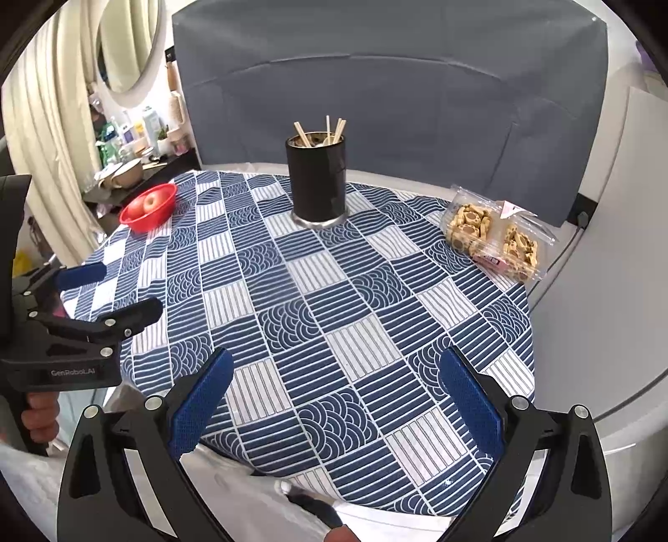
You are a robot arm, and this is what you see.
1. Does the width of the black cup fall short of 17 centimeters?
Yes
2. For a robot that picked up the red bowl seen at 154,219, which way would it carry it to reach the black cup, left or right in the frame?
Right
